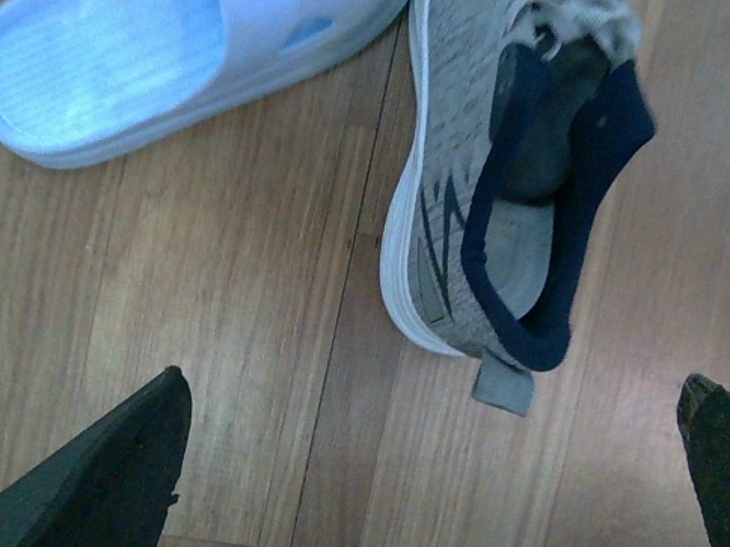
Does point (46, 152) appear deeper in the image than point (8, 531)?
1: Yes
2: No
1
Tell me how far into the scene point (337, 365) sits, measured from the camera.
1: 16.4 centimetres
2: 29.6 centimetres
2
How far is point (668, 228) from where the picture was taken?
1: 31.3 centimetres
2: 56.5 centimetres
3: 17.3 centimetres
1
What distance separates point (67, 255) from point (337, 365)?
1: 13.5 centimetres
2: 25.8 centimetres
1
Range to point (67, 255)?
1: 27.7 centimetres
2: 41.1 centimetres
1
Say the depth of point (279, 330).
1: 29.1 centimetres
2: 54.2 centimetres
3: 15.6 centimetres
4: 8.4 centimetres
1
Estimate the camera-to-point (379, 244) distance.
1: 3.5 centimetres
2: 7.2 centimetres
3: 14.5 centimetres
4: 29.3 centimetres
4
